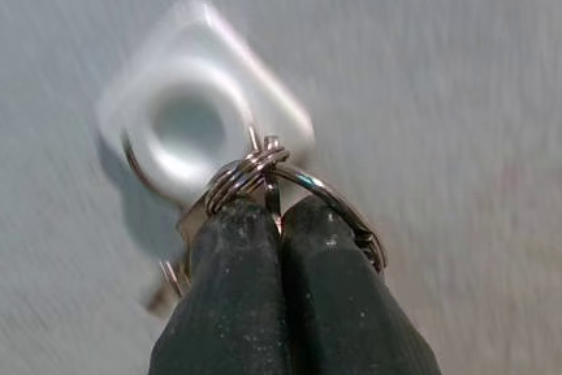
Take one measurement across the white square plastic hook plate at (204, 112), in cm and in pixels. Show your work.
Real size: about 3.8 cm
Opposite edges: (141, 170), (261, 62)
Size in the image = sqrt((261 - 141)^2 + (170 - 62)^2) = 161 px
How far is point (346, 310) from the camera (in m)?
0.07
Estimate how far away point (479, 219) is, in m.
0.10
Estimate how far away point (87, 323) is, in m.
0.15
